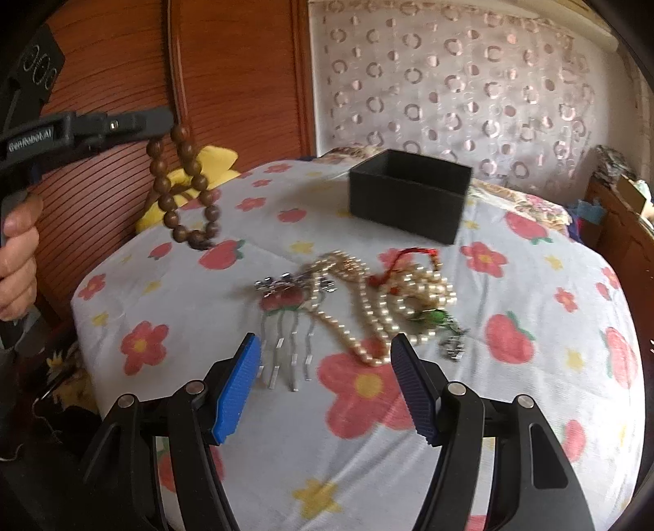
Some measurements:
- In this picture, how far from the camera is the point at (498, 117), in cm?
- 126.3 centimeters
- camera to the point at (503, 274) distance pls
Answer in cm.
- 20.4 centimeters
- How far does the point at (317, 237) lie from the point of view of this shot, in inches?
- 10.3 inches
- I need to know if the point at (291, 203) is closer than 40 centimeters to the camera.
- yes
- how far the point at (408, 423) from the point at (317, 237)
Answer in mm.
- 196 millimeters
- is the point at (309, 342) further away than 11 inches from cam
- no
